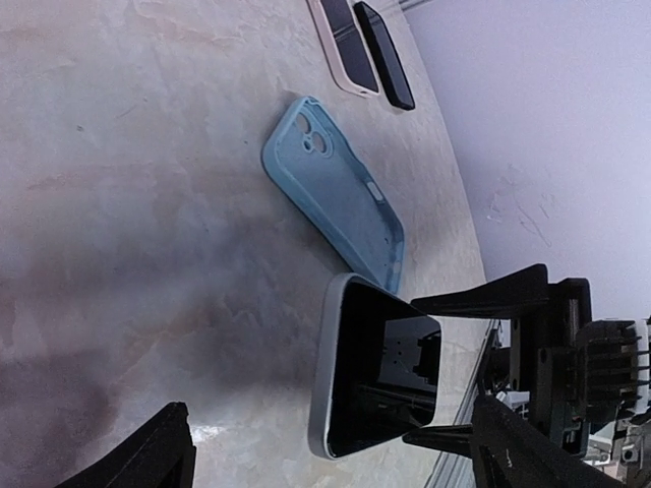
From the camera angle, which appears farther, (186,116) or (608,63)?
(608,63)

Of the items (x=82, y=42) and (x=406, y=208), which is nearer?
(x=82, y=42)

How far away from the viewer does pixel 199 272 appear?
0.467ft

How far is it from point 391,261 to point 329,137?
112 mm

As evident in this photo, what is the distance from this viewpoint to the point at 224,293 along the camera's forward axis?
0.151m

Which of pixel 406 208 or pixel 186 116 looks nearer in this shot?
pixel 186 116

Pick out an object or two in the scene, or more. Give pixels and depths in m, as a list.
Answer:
- light blue phone case (336, 187): 0.240 m
- dark-screened phone (381, 371): 0.144 m
- pink case (345, 46): 0.294 m

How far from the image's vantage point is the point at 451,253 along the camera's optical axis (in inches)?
18.63

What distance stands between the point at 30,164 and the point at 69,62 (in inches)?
1.82

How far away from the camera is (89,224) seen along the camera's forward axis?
10.5 cm

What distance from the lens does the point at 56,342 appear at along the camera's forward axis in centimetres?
8.8

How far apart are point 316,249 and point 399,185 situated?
17.4cm

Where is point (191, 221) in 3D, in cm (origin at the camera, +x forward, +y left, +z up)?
(14.4, 5.7, 1.0)

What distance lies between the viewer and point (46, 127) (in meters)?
0.094

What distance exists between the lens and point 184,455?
0.087m

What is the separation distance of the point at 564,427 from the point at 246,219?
0.635 feet

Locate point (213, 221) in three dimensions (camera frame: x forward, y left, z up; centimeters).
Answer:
(15.4, 5.0, 1.0)

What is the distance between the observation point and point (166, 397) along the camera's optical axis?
11.6cm
